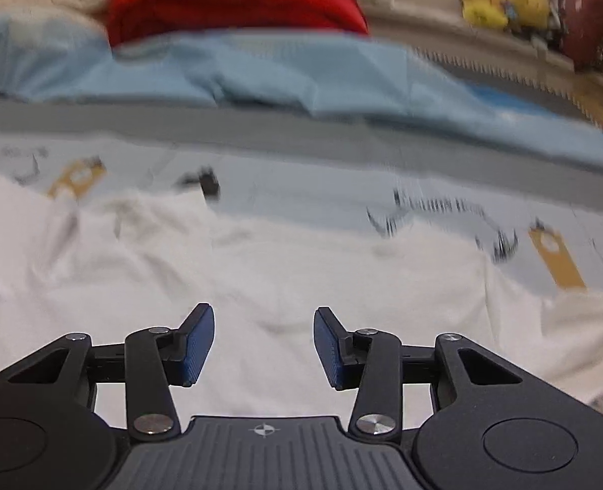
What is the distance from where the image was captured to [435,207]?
449 mm

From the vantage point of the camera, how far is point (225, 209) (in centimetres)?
41.2

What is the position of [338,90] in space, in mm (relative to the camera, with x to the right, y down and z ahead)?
(68, -268, 621)

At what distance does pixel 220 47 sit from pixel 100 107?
25.8cm

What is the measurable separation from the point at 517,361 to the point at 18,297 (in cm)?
45.9

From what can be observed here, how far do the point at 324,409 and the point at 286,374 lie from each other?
4.0 cm

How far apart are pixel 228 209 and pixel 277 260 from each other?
0.096 meters

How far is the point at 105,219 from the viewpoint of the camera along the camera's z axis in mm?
379

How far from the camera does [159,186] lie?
43.7 cm

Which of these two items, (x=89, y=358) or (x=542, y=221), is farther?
(x=542, y=221)

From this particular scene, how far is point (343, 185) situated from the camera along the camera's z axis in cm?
46.7

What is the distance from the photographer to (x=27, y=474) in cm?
3.7

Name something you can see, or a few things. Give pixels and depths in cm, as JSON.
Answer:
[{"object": "white garment", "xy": [269, 261], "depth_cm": 35.8}]

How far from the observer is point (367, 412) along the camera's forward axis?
0.210 ft

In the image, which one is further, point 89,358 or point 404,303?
point 404,303

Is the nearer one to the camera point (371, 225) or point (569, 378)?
point (569, 378)

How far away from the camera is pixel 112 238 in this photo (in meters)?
0.358

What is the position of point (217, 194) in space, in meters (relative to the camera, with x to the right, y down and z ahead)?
(-0.097, -0.059, 0.432)
